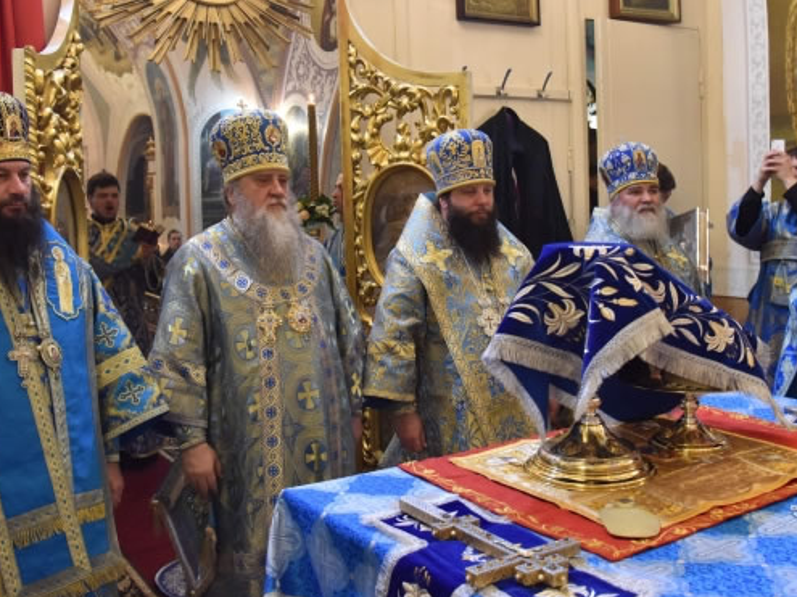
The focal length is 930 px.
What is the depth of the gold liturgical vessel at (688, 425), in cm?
198.6
